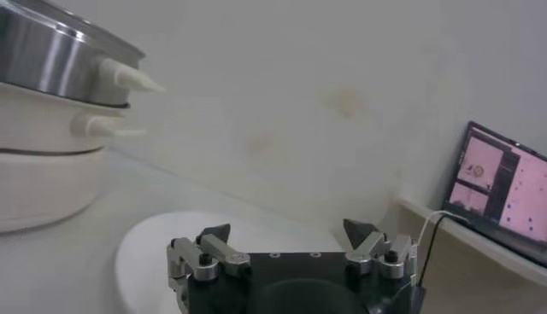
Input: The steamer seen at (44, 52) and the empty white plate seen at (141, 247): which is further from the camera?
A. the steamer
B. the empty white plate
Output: B
